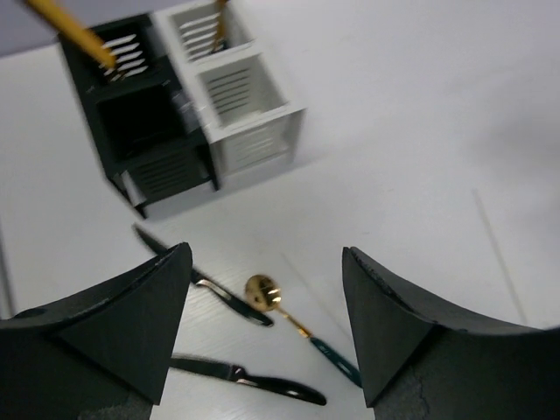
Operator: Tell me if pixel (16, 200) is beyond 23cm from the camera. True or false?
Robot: true
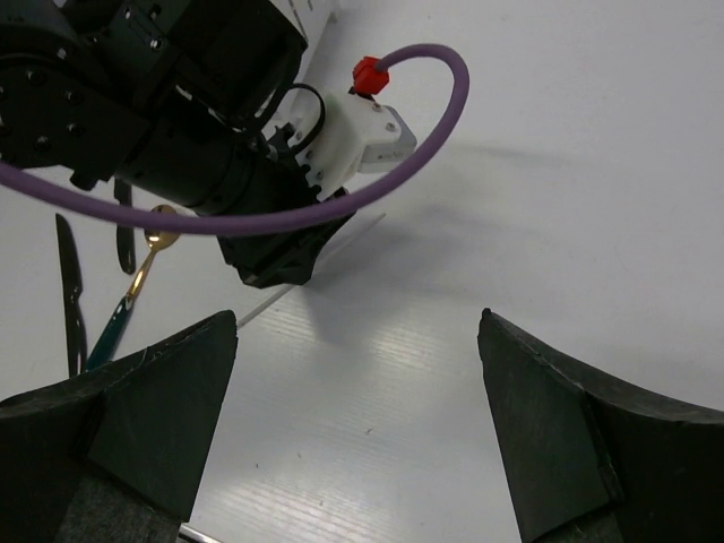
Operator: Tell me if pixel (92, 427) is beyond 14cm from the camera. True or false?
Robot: false
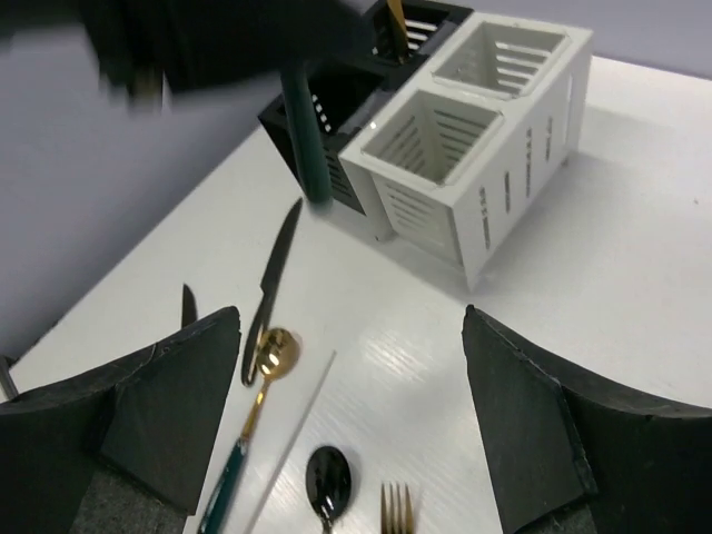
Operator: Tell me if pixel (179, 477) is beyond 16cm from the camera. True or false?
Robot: false
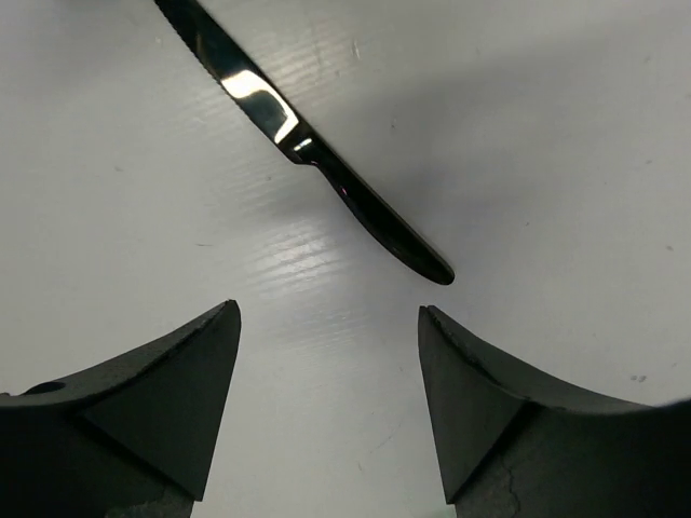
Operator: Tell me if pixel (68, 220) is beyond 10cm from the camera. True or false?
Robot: true
